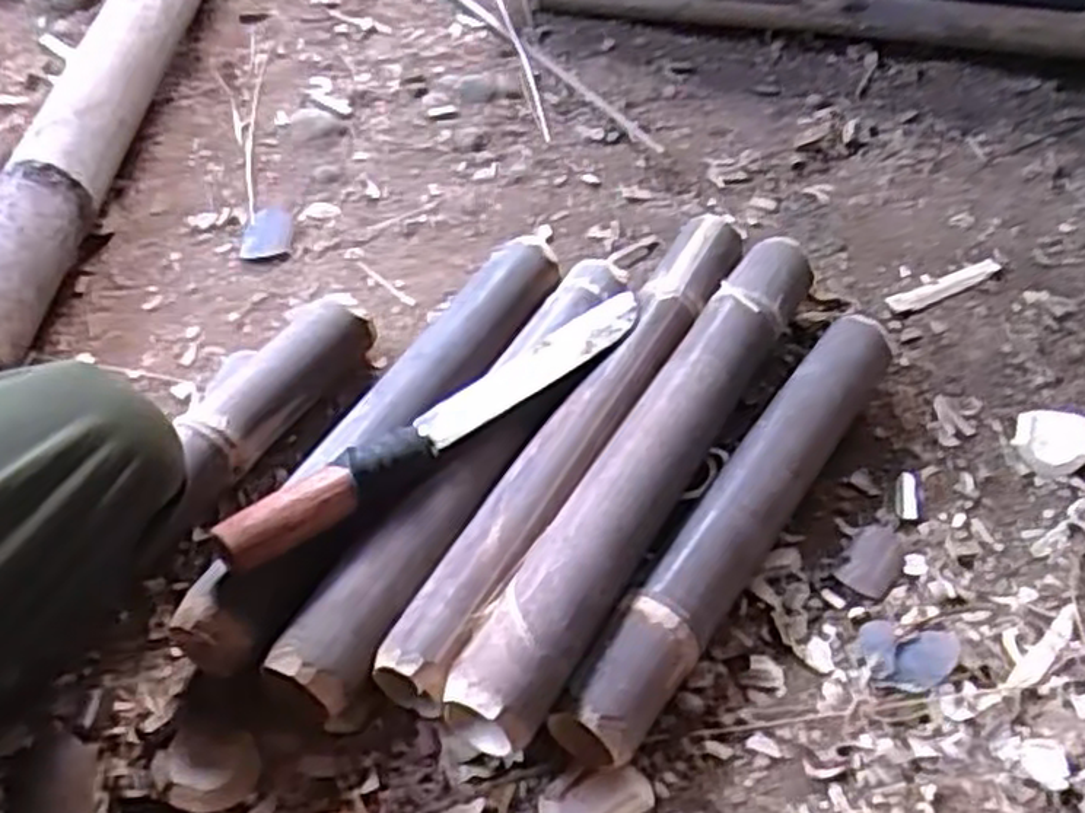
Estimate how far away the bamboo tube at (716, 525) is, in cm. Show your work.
Endpoints: (876, 323), (576, 756)
Actual size ≈ 34.2 cm
Size in the image = sqrt((876 - 576)^2 + (756 - 323)^2) = 527 px
Focal length ≈ 980 px
Depth = focal length * actual size / size in the image = 980 * 34.2 / 527 = 63.6 cm
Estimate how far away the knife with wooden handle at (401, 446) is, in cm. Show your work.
Endpoints: (222, 557), (638, 317)
Actual size ≈ 31.2 cm
Size in the image = sqrt((638 - 222)^2 + (557 - 317)^2) = 480 px
Depth = focal length * actual size / size in the image = 980 * 31.2 / 480 = 63.7 cm
